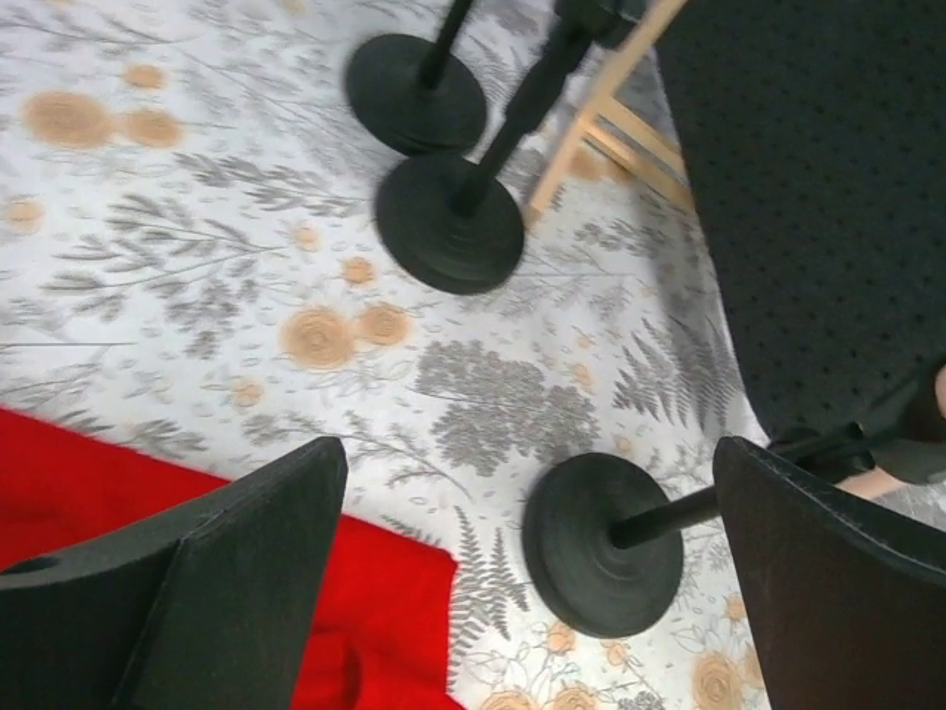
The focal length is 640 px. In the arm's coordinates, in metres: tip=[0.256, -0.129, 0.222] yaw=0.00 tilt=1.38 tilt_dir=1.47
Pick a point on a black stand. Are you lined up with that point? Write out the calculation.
Black stand: at (416, 92)
Spot straight below the gripper: (334, 575)
Error right in the picture ≈ 0.002 m
Error up in the picture ≈ 0.333 m
Picture right, in the arm's axes = (cos(yaw), sin(yaw)) = (cos(0.00), sin(0.00)) = (1.000, 0.000)
Picture up, in the arm's axes = (-sin(yaw), cos(yaw)) = (0.000, 1.000)
Move = error right × picture right + error up × picture up = 0.002 × (1.000, 0.000) + 0.333 × (0.000, 1.000) = (0.002, 0.333) m
Goal = tip + move = (0.256, -0.129) + (0.002, 0.333) = (0.258, 0.204) m
Distance to move = √(0.002² + 0.333²) = 0.333 m
Lined up (within 0.02 m)? 0.333 ≥ 0.02, so no
